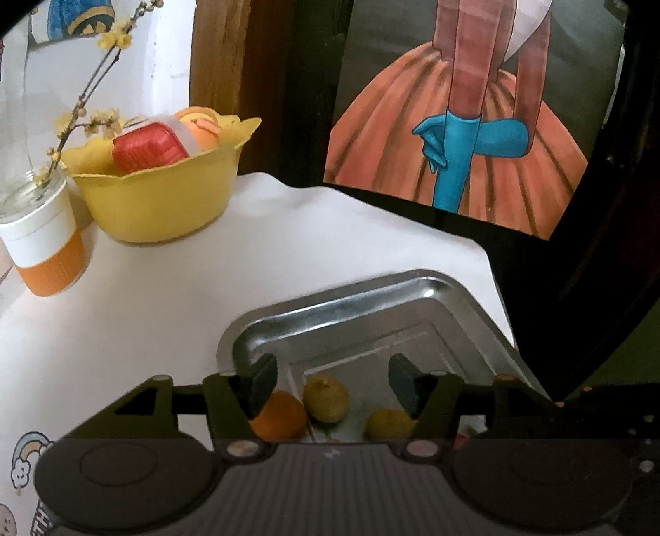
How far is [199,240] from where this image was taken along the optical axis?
284 millimetres

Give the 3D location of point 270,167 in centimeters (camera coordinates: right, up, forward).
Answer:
(-11.9, 23.0, 55.0)

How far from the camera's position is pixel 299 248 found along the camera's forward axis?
0.299 m

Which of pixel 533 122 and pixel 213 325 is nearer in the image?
pixel 213 325

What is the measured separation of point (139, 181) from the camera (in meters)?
0.186

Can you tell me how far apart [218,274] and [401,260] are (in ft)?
0.595

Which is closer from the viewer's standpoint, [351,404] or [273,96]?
[351,404]

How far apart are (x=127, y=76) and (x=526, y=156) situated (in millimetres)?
724

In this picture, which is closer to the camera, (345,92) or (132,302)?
(132,302)

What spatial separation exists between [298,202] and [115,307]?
0.241m

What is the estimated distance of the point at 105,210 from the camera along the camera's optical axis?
20.6cm

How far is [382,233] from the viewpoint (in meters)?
0.346

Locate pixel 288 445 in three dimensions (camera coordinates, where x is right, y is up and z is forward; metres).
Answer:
(-0.010, -0.035, 0.060)

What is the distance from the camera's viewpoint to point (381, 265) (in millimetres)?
300

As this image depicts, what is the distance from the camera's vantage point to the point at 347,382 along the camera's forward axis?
194 mm

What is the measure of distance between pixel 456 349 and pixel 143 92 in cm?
48.2

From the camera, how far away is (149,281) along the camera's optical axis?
0.234 metres

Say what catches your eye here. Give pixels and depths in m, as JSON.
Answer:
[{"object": "orange fruit", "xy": [281, 414], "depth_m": 0.150}]
